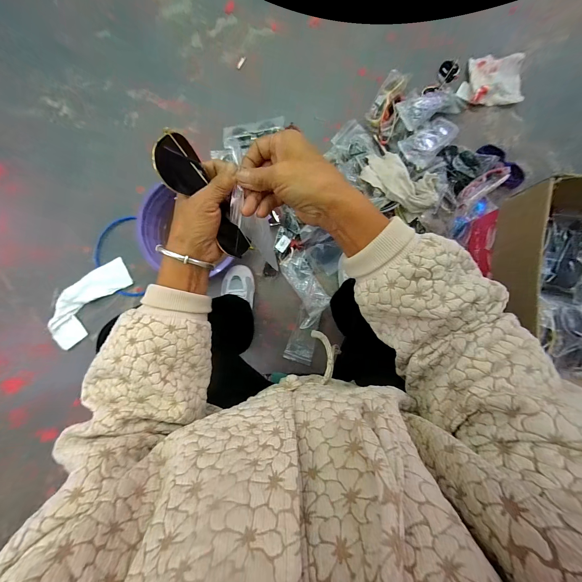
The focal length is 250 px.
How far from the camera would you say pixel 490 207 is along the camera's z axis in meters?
0.704

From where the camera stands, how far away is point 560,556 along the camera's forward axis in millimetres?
89

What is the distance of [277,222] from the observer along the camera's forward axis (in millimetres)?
740

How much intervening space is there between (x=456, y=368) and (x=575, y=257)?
0.607 m

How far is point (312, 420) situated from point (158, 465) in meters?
0.130

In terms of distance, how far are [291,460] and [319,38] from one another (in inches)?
39.64

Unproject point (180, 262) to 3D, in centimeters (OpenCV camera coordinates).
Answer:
(-11.4, -2.9, 25.9)

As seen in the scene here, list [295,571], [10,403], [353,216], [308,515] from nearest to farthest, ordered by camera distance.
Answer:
[295,571], [308,515], [353,216], [10,403]

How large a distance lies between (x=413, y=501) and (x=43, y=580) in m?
0.177

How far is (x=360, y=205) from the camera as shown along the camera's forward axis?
21.9cm

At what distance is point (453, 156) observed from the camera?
69.6 centimetres

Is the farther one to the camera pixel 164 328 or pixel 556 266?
pixel 556 266

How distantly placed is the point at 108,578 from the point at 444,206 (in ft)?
2.634

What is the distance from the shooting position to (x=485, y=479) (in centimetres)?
12.4

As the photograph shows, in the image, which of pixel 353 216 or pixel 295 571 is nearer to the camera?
pixel 295 571

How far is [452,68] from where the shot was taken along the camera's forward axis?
0.700 meters

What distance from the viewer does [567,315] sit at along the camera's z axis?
54.8 centimetres

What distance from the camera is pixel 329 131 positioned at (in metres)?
0.768

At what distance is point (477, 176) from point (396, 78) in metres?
0.359

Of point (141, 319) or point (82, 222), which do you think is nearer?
point (141, 319)

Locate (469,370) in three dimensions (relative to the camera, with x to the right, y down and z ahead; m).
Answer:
(0.144, 0.064, 0.202)

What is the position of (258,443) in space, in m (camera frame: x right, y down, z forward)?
(-0.023, 0.108, 0.179)

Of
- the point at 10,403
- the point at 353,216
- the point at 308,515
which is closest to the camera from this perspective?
the point at 308,515
